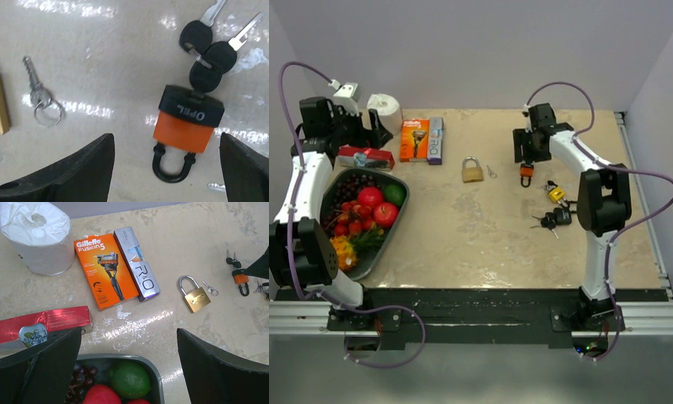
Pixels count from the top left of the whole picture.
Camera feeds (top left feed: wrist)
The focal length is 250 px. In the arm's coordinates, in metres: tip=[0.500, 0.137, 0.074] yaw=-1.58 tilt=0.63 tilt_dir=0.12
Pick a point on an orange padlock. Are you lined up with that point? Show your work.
Orange padlock: at (182, 128)
Where the gripper would land if lowered vertically: (171, 120)
Offset right in the image ≈ 0.008 m
Offset up in the image ≈ -0.006 m
Image right, in the arm's axes = (cos(yaw), sin(yaw)) = (cos(-1.58), sin(-1.58)) = (-0.009, -1.000)
Image up, in the arm's axes = (-sin(yaw), cos(yaw)) = (1.000, -0.009)
Move = offset right · image right + offset up · image up = 0.008 · (-0.009, -1.000) + (-0.006) · (1.000, -0.009) = (-0.006, -0.008) m
Goal = tip + move = (0.500, 0.137) + (-0.006, -0.008) = (0.494, 0.129) m
Distance to move = √((-0.006)² + (-0.008)²) = 0.010 m
Lined up (within 0.02 m)? 0.010 < 0.02, so yes
